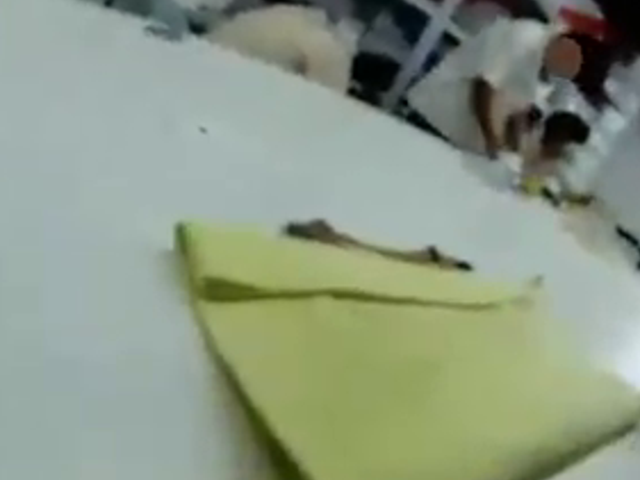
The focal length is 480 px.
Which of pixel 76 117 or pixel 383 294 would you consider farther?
pixel 76 117

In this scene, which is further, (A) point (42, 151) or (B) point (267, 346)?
(A) point (42, 151)

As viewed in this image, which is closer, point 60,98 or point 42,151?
point 42,151

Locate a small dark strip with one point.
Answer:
(370,244)

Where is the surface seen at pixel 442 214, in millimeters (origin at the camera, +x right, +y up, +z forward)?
(147, 31, 571)

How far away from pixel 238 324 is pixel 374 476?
84mm

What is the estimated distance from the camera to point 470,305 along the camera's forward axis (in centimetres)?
31.3

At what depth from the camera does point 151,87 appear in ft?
1.478

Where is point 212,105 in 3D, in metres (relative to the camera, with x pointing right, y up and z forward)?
(-0.113, 0.142, 0.491)

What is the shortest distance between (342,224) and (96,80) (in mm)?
259

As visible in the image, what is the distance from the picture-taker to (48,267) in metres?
0.174

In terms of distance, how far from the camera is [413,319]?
262 millimetres

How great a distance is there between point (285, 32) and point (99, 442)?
1482 mm

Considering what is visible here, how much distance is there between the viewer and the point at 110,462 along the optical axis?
4.70 inches

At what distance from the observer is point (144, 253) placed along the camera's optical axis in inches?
8.51

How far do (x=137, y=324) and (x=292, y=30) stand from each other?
144.5 centimetres

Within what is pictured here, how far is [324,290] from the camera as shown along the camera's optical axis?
237 mm

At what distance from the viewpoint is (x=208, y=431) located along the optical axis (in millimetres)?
148
